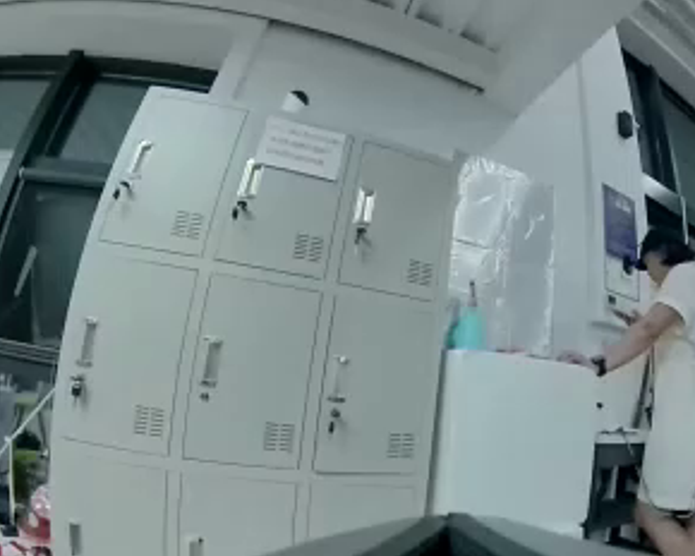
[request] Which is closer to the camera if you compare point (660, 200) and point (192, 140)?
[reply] Point (192, 140)
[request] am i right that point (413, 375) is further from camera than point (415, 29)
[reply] No
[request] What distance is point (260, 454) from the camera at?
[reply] 77.1 cm
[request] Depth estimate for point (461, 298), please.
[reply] 103.6 cm
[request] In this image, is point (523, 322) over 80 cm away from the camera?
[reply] Yes
